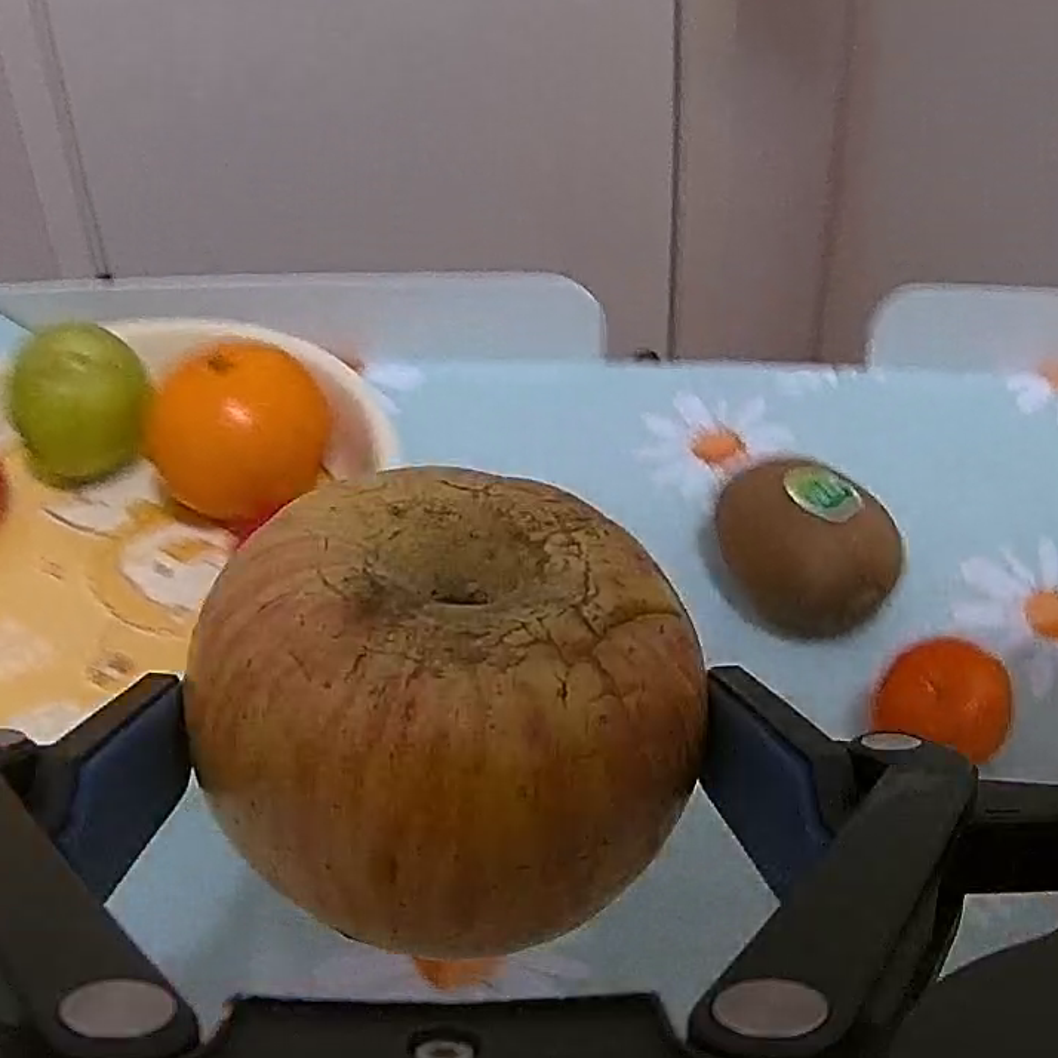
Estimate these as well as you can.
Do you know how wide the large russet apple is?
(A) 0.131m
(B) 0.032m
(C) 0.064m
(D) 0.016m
C
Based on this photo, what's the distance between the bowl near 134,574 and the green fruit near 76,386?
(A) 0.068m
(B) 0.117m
A
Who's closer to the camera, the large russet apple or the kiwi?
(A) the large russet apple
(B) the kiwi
A
